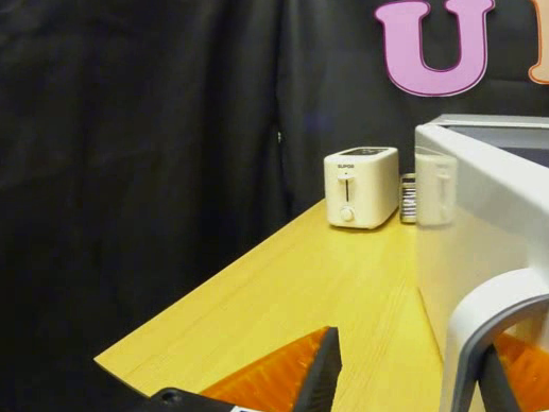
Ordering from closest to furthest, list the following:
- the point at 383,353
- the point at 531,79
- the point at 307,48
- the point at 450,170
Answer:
the point at 450,170 < the point at 383,353 < the point at 531,79 < the point at 307,48

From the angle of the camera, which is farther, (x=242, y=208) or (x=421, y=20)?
(x=242, y=208)

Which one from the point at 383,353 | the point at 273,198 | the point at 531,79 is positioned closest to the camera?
the point at 383,353

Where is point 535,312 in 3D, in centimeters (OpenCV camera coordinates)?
(9.2, 4.9, 9.3)

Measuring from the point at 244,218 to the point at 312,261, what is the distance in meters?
0.371

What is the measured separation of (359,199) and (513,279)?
0.551m

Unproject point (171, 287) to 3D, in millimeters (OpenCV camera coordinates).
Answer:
(-242, 200, 720)

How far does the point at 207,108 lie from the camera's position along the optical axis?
758mm

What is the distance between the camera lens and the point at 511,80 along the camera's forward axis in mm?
577

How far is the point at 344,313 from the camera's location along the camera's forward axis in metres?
0.408

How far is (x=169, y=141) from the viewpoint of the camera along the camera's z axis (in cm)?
69.2

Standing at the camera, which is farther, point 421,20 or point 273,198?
point 273,198

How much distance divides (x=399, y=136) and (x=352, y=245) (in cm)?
37.6

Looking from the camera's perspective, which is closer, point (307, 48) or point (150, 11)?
point (150, 11)

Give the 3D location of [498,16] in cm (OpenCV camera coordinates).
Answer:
(47.4, -51.0, 54.1)

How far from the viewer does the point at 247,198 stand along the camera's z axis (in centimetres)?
90.9

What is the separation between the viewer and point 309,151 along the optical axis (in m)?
0.941

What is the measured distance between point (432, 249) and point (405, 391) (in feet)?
0.536

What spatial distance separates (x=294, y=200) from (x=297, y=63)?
449 millimetres

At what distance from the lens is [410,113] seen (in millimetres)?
755

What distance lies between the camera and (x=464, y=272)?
0.653ft

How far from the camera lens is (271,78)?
89.3 centimetres

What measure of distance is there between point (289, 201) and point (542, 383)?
967 mm
